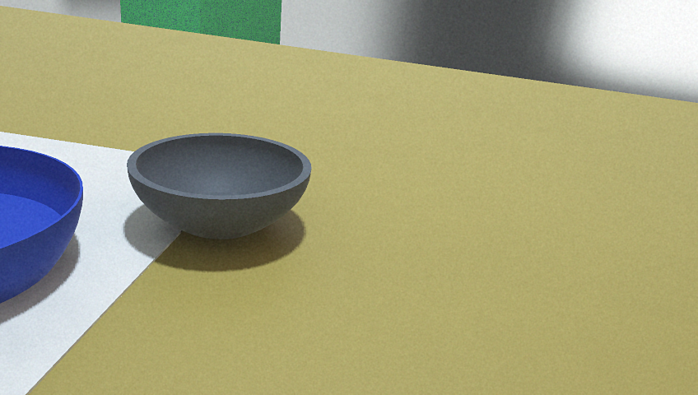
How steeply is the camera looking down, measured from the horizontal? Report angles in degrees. about 24°
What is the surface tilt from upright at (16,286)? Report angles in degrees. about 31°
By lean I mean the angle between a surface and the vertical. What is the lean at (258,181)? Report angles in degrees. about 43°
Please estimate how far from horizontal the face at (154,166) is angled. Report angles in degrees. about 67°
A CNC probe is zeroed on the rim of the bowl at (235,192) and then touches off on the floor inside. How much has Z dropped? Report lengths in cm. about 3 centimetres
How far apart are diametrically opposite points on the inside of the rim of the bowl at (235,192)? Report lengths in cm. about 8 centimetres
